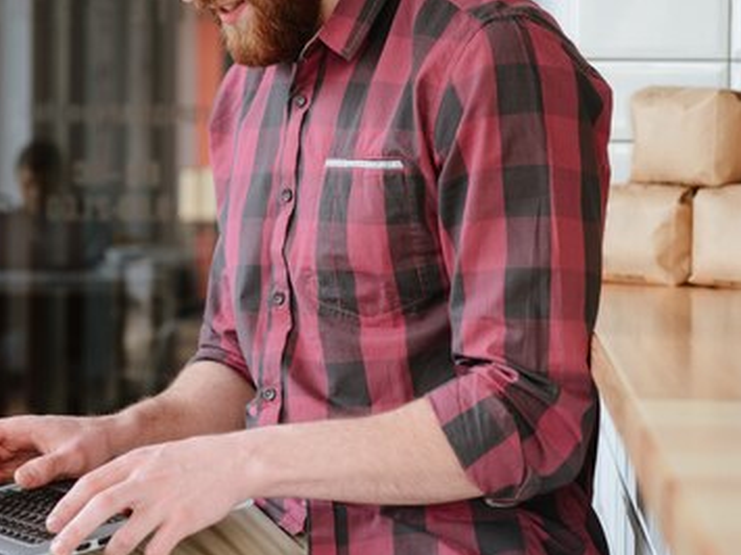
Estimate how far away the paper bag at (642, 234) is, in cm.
207.8
